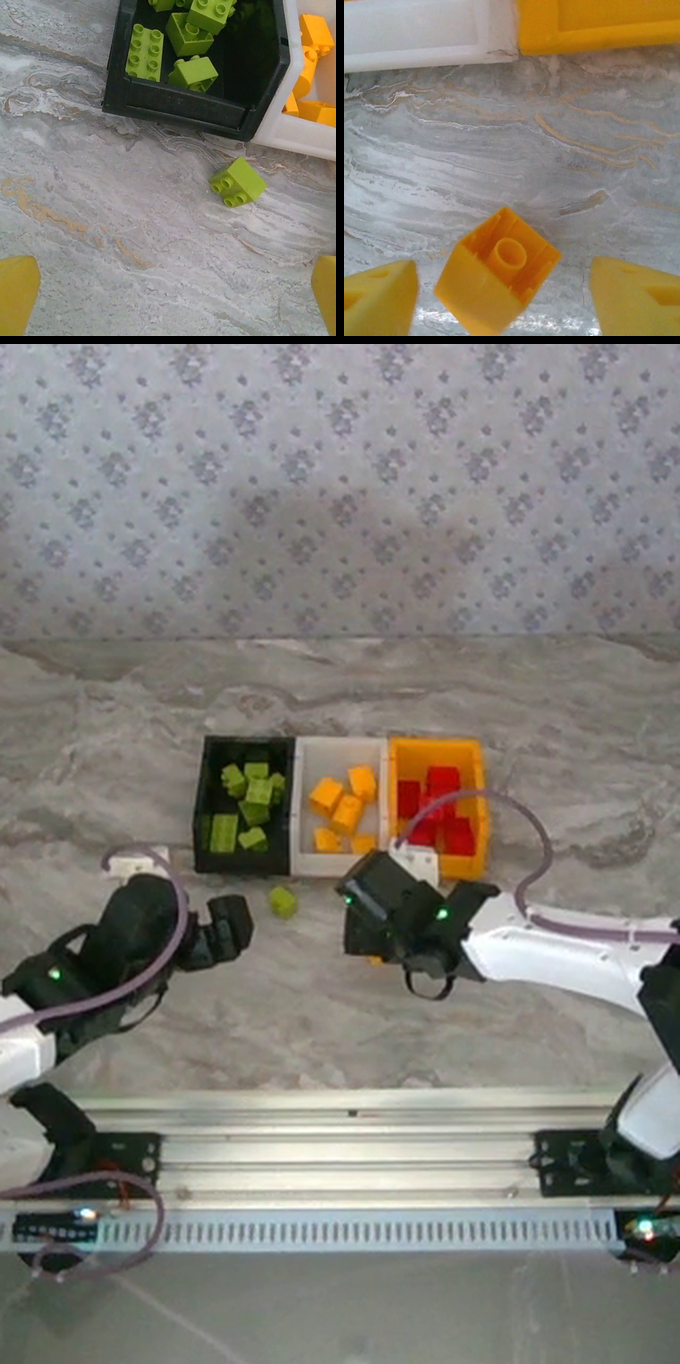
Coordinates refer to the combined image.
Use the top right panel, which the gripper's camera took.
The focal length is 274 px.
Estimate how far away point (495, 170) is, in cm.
14.2
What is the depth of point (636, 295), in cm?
6.5
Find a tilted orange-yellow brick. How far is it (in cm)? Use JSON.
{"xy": [499, 276], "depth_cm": 9.1}
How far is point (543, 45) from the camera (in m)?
0.106
